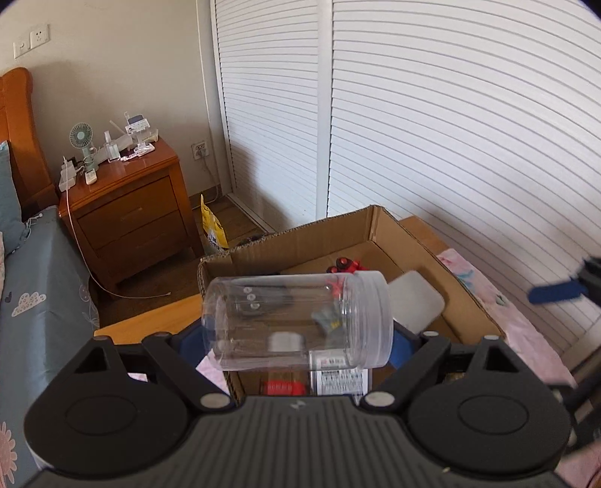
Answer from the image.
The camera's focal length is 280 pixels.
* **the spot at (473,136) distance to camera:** 14.9 in
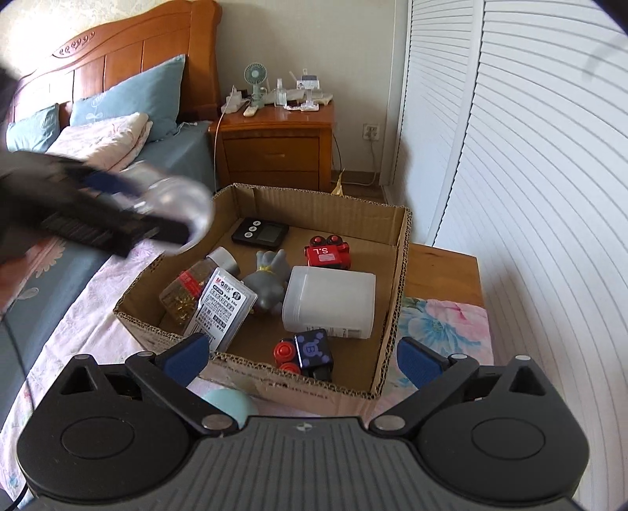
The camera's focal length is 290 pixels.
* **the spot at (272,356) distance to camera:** 10.9 in
